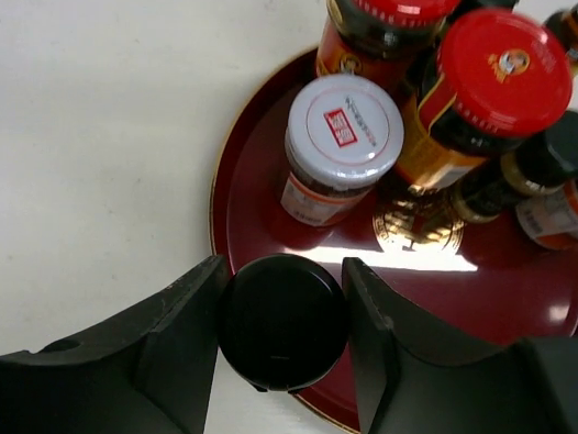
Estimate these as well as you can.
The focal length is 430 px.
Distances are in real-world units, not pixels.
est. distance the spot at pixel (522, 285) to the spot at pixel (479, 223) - 0.055m
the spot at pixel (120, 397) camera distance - 0.065m
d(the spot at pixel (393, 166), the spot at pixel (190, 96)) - 0.162m
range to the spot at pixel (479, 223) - 0.321m
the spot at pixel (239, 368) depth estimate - 0.128m
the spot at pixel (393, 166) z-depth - 0.275m
